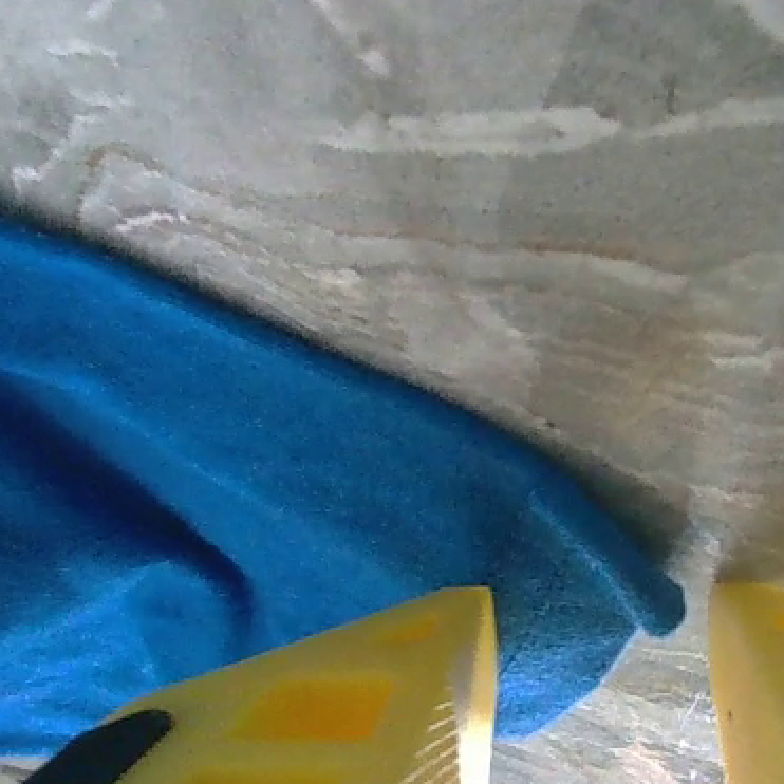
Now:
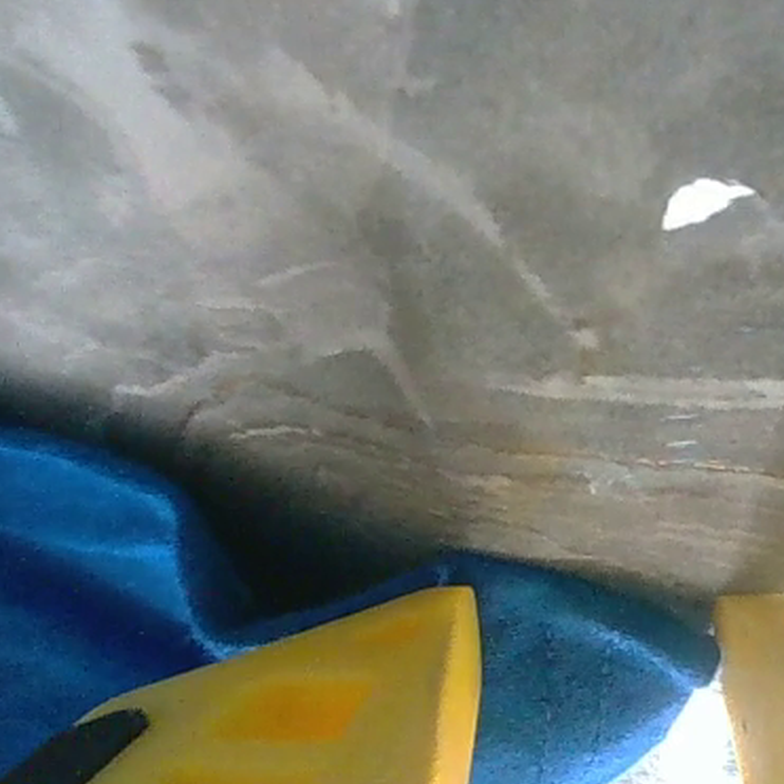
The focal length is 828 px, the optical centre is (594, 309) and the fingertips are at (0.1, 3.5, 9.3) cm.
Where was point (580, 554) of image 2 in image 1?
[446, 381]
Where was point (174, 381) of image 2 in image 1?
[55, 158]
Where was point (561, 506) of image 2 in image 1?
[412, 310]
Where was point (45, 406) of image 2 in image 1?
out of view
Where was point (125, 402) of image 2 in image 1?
[26, 190]
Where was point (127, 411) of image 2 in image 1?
[30, 201]
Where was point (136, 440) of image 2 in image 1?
[46, 235]
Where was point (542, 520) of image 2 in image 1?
[400, 333]
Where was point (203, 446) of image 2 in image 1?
[100, 243]
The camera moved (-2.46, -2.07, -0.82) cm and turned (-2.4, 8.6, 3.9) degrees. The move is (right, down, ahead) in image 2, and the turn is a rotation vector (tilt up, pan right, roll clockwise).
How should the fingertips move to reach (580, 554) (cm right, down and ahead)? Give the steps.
Match in image 1: (446, 381)
Lens distortion: small
Without the rotation = (446, 381) rotated by (2.4, -8.6, -3.9) degrees = (318, 363)
Shift in x = 318 - 580 = -262 px
Pixels from centre = 318 - 594 = -276 px
Depth = (focal length × move right - pixels from centre × move ahead) / shift = (828 × (-2.46) - (-276) × (-0.82)) / (-262) = (-2036.88 - 226.32) / (-262) = -2263.2 / (-262) = 8.6 cm
Right of the camera = (x - centre x) × depth / focal length = (580 - 594) × 8.6 / 828 = -0.1 cm
Down from the camera = (y - centre y) × depth / focal length = (554 - 309) × 8.6 / 828 = 2.5 cm
From the fingertips = (right, down, depth) - fingertips = (-0.1, 2.5, 8.6) - (0.1, 3.5, 9.3) = (-0.2, -1.0, -0.7) cm
Is that point where the fingertips would close? maybe
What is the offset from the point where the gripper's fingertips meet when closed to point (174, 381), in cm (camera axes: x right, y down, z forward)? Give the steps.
Match in image 1: (55, 158)
Lens distortion: small
Without the rotation = (55, 158) rotated by (2.4, -8.6, -3.9) degrees = (-161, 147)
Shift in x = -161 - 174 = -335 px
Pixels from centre = -161 - 594 = -755 px
Depth = (focal length × move right - pixels from centre × move ahead) / shift = (828 × (-2.46) - (-755) × (-0.82)) / (-335) = (-2036.88 - 619.1) / (-335) = -2655.98 / (-335) = 7.9 cm
Right of the camera = (x - centre x) × depth / focal length = (174 - 594) × 7.9 / 828 = -4.0 cm
Down from the camera = (y - centre y) × depth / focal length = (381 - 309) × 7.9 / 828 = 0.7 cm
From the fingertips = (right, down, depth) - fingertips = (-4.0, 0.7, 7.9) - (0.1, 3.5, 9.3) = (-4.1, -2.8, -1.4) cm
Is that point where the fingertips would close? no
